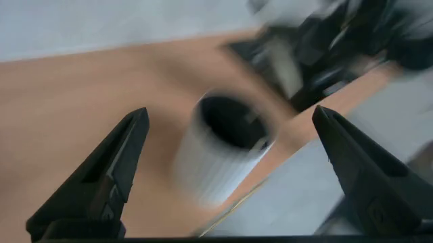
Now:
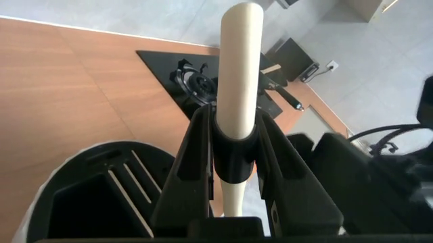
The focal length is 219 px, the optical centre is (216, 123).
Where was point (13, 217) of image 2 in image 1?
[175, 143]
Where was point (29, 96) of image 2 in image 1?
[168, 86]
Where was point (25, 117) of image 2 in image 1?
[169, 97]
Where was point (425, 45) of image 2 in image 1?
out of view
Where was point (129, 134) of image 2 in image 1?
hidden
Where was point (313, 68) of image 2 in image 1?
[412, 19]
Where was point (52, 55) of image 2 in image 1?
[173, 60]
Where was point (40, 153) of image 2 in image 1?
[179, 114]
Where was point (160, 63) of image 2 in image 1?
[240, 50]
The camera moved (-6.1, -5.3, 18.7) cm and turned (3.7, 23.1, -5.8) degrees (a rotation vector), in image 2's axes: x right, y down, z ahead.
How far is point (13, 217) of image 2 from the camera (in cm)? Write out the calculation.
In image 1: (175, 143)
Lens distortion: too large to triangulate
Estimated depth ≈ 25.4 cm
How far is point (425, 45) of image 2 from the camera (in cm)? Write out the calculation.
In image 1: out of view, so can't triangulate
Estimated depth ≈ 149.7 cm
